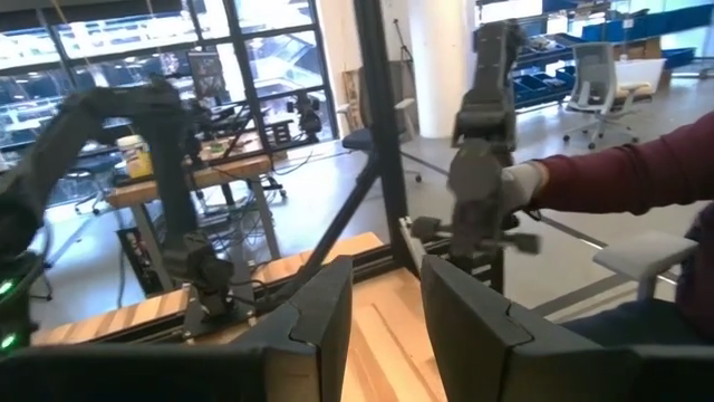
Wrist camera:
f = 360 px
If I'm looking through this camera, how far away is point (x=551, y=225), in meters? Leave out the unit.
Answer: 2.48
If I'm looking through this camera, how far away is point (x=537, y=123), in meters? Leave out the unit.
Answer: 4.73
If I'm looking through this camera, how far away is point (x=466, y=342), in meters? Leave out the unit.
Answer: 0.07
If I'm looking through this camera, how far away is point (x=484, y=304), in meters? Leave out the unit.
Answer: 0.07
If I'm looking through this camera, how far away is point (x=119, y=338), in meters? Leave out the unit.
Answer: 0.64
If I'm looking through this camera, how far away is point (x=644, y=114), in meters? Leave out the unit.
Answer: 4.18
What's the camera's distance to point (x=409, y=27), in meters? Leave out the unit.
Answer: 4.50
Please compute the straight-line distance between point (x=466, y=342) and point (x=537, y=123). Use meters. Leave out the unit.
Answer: 5.31
